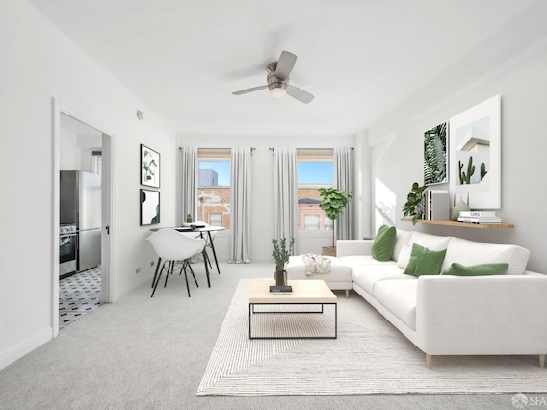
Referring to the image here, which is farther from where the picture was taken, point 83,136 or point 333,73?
point 83,136

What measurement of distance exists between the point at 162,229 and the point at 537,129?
12.5 feet

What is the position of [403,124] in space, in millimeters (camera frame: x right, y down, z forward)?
(1838, -1143, 4622)

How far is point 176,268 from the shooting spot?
5670 millimetres

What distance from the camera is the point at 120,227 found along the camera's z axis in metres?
3.91

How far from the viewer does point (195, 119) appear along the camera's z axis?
546cm

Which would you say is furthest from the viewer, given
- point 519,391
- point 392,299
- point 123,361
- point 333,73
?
point 333,73

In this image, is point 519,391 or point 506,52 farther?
point 506,52

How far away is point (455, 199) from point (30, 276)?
12.8ft

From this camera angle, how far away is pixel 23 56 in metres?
2.33

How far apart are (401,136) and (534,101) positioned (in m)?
2.40

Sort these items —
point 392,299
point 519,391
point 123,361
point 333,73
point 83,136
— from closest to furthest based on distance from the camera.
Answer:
point 519,391, point 123,361, point 392,299, point 333,73, point 83,136

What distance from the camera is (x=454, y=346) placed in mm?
2138

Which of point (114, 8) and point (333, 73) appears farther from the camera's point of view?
point (333, 73)

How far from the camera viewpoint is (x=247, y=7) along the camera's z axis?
236 cm

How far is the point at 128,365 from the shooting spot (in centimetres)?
219

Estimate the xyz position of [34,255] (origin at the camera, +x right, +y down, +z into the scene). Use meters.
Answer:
(-1.83, 0.39, 2.44)

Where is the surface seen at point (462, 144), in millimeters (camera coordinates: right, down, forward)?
(1910, -608, 3295)

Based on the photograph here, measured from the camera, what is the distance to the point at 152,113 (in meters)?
4.94

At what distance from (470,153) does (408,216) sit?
145cm

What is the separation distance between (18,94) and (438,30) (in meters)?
3.27

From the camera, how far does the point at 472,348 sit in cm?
214

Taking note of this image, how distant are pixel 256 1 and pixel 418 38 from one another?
1463 mm
